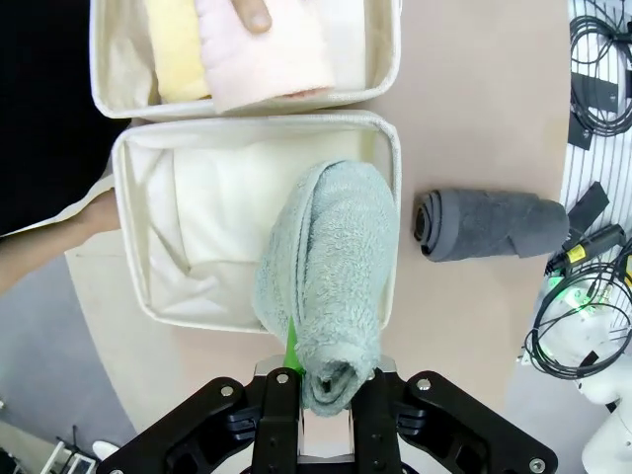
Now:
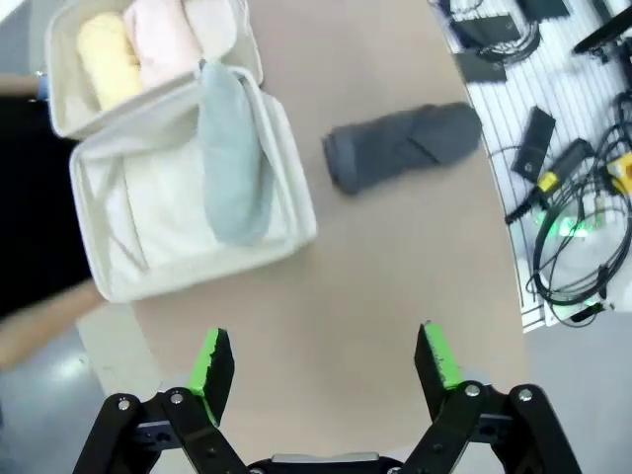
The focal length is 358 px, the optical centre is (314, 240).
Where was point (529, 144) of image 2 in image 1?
[577, 216]
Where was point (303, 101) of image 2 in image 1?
[412, 134]
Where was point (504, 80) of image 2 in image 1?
[585, 148]
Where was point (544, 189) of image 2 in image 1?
[571, 260]
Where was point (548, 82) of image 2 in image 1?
[619, 164]
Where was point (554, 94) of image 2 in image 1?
[618, 176]
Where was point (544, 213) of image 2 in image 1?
[561, 278]
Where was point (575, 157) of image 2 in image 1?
[607, 242]
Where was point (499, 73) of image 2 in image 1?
[585, 141]
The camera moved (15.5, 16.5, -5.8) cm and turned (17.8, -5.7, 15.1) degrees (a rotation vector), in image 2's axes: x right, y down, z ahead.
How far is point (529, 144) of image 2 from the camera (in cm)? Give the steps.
Match in image 1: (577, 216)
Lens distortion: too large to triangulate
Depth ≈ 59.1 cm
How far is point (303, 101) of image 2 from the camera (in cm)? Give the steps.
Match in image 1: (412, 134)
Lens distortion: too large to triangulate
Depth ≈ 48.2 cm
